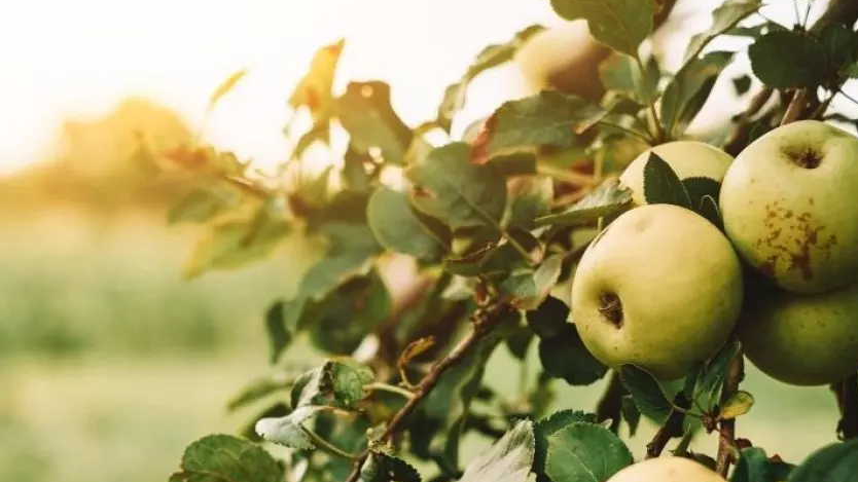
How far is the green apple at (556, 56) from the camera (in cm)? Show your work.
Edges: (515, 56), (609, 56)
Actual span ~ 9.1 cm
Span in pixels = 609 - 515 = 94 px
Focal length ~ 960 px
Distance = focal length * actual span / span in pixels = 960 * 9.1 / 94 = 92.9 cm
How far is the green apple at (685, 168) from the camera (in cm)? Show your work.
Edges: (620, 184), (732, 156)
Actual span ~ 6.8 cm
Span in pixels = sqrt((732 - 620)**2 + (184 - 156)**2) = 115 px
Distance = focal length * actual span / span in pixels = 960 * 6.8 / 115 = 56.8 cm
